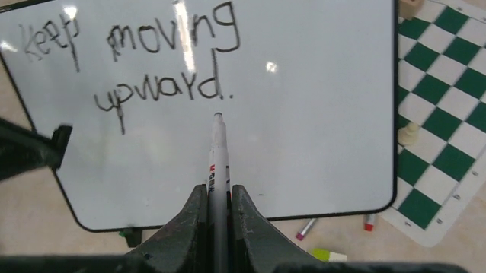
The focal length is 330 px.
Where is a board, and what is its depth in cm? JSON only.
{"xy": [477, 67], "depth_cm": 43.9}
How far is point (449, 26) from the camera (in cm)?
46.8
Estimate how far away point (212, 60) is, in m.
0.333
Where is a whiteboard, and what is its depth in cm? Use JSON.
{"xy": [254, 40], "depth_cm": 31.8}
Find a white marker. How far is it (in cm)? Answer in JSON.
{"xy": [219, 157], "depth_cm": 15.3}
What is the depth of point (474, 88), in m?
0.430
